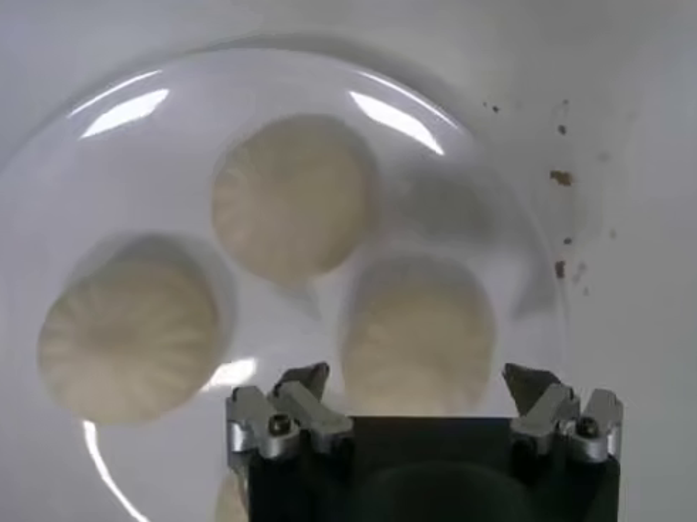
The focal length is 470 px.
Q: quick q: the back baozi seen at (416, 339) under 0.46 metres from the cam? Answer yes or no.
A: Yes.
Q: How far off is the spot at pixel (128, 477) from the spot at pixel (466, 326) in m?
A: ~0.198 metres
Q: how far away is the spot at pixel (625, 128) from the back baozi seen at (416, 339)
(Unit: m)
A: Approximately 0.179 metres.
